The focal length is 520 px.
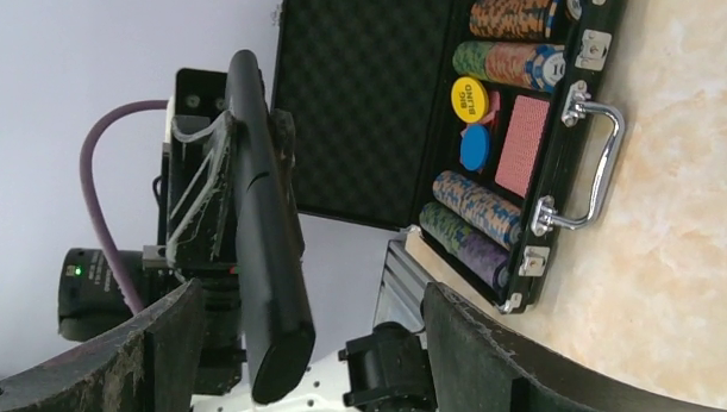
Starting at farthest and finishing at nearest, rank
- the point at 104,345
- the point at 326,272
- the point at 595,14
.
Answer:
the point at 326,272 → the point at 595,14 → the point at 104,345

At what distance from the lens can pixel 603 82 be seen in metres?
0.440

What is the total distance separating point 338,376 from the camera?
509mm

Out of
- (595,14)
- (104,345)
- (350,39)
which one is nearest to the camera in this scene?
(104,345)

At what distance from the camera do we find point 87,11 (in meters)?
0.617

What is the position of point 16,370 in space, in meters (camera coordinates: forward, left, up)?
(0.719, 0.518, -0.245)

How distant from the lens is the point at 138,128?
2.214ft

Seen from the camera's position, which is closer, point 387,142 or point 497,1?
point 497,1

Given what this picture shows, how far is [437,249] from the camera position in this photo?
2.013ft

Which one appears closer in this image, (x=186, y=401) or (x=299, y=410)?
(x=186, y=401)

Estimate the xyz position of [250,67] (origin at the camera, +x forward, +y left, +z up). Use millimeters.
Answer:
(226, 50, 61)

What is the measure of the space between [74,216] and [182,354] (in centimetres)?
66.7

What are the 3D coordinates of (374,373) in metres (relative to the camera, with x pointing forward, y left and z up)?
(0.495, -0.010, -0.162)

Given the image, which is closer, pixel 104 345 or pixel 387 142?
pixel 104 345

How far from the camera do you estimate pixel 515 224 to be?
0.473m

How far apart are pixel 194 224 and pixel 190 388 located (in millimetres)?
104

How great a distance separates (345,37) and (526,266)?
34.4 centimetres

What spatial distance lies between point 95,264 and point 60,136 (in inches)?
17.23

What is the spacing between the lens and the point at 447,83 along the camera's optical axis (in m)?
0.608

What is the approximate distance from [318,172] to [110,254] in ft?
1.272

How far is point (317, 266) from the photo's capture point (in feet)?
2.680

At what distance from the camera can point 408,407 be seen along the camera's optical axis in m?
0.493

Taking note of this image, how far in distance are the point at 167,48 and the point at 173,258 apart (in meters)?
0.513
